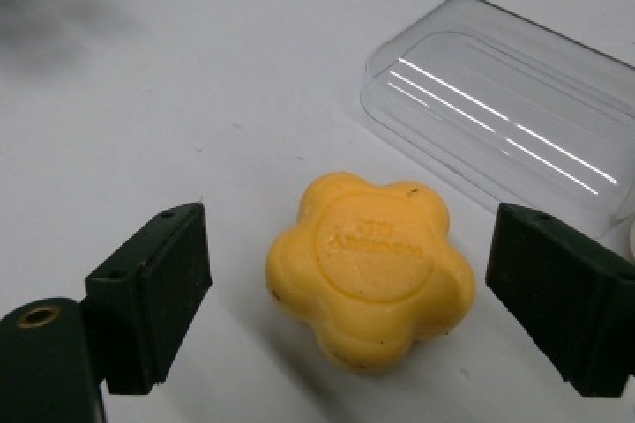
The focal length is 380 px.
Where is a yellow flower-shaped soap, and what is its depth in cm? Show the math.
Position in the image: (371, 277)
Endpoints: (304, 194), (439, 334)
Size in the image = √((439 − 304)² + (334 − 194)²) = 194 px
True size ≈ 6.0 cm
Distance from the camera = focal length × true size ÷ size in the image = 380 × 6.0 ÷ 194 = 11.8 cm
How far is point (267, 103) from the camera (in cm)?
19.4
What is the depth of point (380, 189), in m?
0.127
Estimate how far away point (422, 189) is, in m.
0.127
